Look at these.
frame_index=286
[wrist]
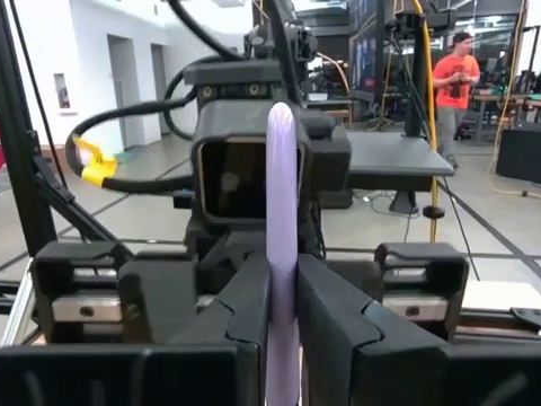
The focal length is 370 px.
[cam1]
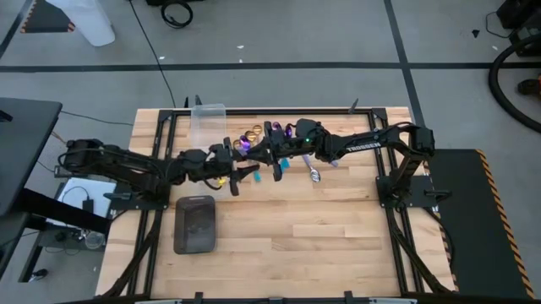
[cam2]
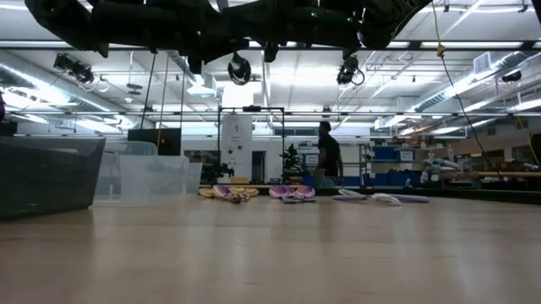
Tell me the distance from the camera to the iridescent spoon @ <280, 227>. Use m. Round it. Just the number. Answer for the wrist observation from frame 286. 0.1
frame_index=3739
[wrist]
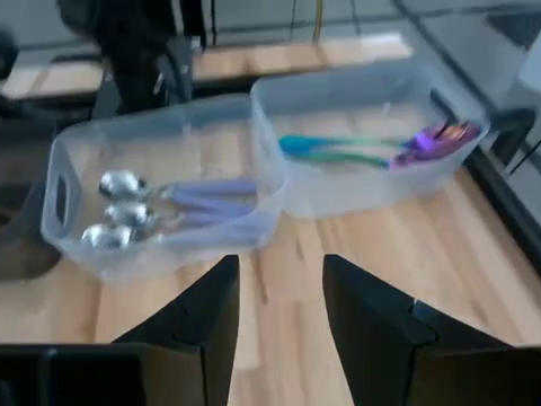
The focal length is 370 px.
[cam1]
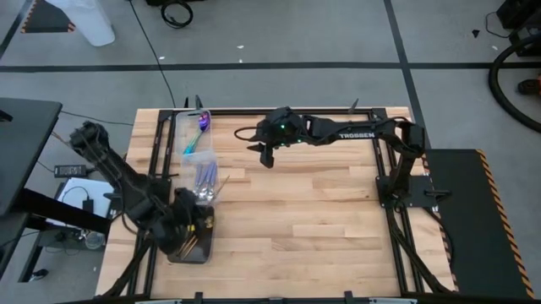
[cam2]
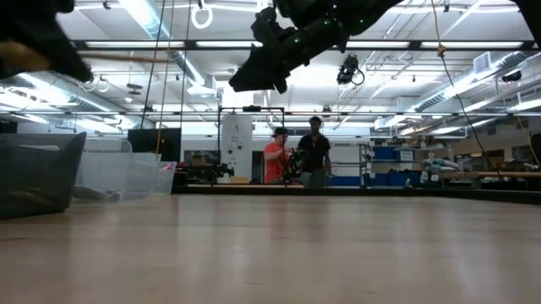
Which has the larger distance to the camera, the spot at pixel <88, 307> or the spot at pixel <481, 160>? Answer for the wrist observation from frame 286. spot at pixel <481, 160>
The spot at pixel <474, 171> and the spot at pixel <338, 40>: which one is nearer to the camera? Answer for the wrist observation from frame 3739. spot at pixel <474, 171>
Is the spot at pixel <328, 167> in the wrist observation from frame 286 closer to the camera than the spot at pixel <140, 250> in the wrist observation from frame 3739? yep
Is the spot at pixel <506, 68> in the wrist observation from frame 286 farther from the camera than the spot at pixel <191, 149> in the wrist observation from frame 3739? yep
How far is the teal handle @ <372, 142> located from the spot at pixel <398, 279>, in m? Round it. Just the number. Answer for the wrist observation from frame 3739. 0.2
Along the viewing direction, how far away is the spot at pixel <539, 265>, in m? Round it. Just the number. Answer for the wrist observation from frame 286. 2.4
